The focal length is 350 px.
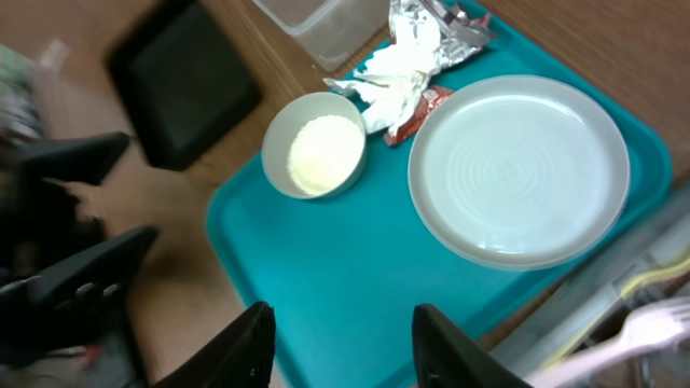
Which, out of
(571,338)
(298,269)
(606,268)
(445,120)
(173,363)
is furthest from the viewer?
(173,363)

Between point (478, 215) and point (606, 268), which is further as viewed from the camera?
point (478, 215)

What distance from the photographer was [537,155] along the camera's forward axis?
33.4 cm

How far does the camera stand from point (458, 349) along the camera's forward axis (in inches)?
2.57

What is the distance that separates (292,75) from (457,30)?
220mm

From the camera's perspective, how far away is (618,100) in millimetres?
326

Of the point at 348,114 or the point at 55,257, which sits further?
the point at 348,114

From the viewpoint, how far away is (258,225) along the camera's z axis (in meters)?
0.426

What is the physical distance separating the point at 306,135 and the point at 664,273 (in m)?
0.335

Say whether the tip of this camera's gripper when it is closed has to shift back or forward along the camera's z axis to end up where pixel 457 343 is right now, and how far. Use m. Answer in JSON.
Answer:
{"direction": "back", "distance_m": 0.027}

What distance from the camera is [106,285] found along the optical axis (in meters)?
0.267

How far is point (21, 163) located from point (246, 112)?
0.819ft

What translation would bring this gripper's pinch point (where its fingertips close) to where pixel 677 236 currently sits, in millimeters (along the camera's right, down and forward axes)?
(203, -8, 115)

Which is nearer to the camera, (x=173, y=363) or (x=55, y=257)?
(x=55, y=257)

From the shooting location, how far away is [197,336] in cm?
42.1

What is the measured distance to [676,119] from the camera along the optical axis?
30.7 centimetres

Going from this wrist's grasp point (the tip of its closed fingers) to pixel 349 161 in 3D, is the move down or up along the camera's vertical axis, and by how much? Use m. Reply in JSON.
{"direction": "up", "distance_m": 0.069}

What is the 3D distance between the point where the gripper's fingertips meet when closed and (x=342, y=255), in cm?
28.7

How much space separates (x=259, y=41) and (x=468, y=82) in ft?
0.993

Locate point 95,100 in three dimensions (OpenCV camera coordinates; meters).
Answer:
(-0.433, -0.161, 0.610)

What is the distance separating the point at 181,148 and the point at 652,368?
0.517 metres

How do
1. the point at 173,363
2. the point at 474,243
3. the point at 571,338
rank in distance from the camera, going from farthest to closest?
the point at 173,363 > the point at 474,243 > the point at 571,338

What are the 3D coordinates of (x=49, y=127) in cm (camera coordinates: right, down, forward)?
(-54.2, -12.0, 64.1)

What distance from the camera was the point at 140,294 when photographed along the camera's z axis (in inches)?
18.43

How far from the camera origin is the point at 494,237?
331mm

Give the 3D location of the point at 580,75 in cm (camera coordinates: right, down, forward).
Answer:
(23.7, -11.5, 34.3)

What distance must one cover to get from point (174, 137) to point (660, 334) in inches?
22.34
